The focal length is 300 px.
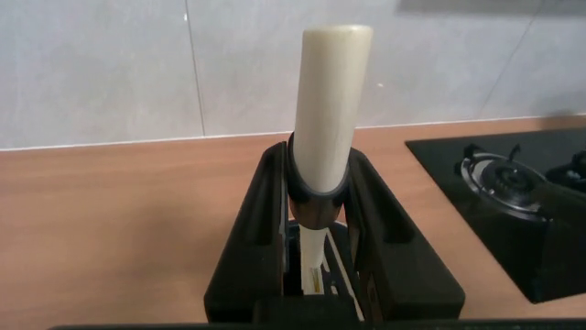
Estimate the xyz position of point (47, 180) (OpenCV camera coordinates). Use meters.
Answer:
(-0.485, 0.024, 0.590)

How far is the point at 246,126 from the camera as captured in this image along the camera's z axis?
29.82 inches

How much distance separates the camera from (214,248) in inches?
20.42

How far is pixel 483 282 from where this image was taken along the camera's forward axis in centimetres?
46.4

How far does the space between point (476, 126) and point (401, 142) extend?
0.24 meters

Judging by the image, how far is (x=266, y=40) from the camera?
2.019 ft

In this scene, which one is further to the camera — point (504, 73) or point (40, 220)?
point (504, 73)

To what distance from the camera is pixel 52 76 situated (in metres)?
0.59

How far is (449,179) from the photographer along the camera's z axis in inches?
24.60

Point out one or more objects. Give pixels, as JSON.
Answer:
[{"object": "burner", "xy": [513, 174]}, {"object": "knife", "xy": [327, 101]}]

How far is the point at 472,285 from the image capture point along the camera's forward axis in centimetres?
46.0

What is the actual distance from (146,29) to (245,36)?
0.18 m

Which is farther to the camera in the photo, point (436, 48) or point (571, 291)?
point (436, 48)

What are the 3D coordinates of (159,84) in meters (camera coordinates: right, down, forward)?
(-0.281, -0.177, 0.638)

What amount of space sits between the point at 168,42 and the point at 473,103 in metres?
0.77

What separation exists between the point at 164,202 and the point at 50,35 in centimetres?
36.3

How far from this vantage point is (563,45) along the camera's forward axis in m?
0.71

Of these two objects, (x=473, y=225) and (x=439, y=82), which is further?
(x=439, y=82)
